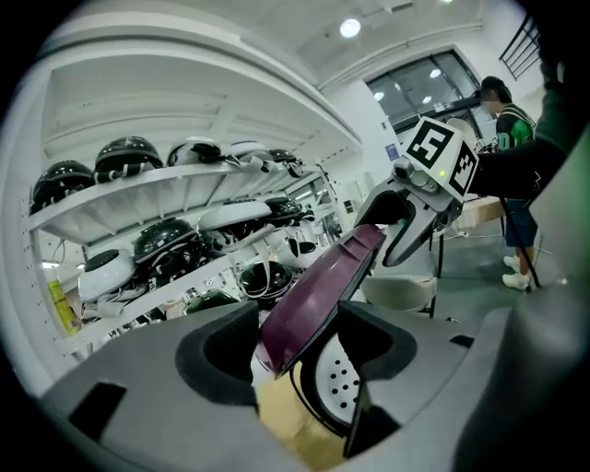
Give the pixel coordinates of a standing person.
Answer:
(512, 139)

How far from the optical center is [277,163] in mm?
873

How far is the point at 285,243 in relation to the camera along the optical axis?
727 mm

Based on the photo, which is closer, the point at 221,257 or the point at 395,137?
the point at 221,257

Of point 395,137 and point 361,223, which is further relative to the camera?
point 395,137

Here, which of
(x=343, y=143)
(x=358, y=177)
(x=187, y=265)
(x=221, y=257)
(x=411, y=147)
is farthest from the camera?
(x=358, y=177)

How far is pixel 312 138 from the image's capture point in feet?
8.42

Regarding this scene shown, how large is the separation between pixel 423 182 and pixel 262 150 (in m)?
0.82

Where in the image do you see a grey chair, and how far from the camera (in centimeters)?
(401, 290), 63.2 centimeters

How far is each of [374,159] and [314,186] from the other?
220.7 centimetres

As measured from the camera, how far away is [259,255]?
595mm

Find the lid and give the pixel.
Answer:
(318,296)

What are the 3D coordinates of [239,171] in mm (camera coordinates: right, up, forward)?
(-294, 310, 636)

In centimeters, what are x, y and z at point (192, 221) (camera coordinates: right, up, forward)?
(-81.8, 9.2, 92.6)

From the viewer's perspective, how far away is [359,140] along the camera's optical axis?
131.04 inches

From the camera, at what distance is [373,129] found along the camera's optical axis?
318.3 centimetres

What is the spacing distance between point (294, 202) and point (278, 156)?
38.5 centimetres

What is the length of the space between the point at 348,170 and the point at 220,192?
13.494 ft

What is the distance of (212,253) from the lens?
0.59m

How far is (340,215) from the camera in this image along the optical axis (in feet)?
4.66
